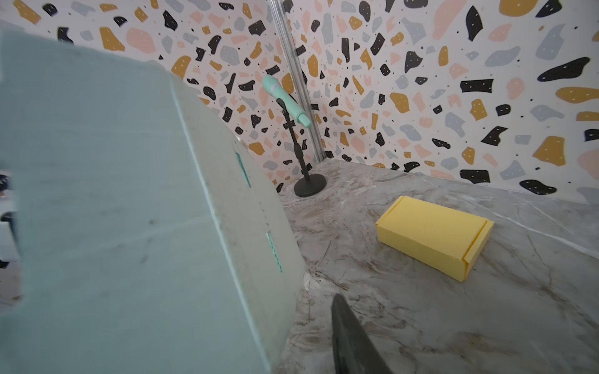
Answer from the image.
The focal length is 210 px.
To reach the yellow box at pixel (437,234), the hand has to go right.
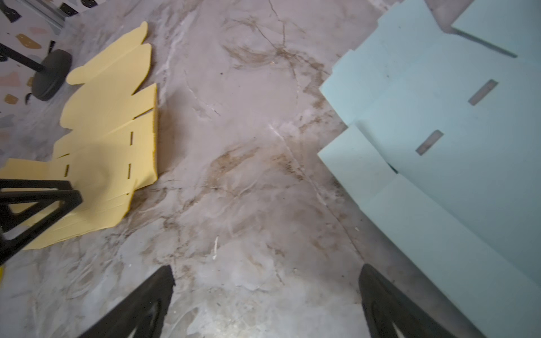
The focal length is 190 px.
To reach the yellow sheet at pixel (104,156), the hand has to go left.
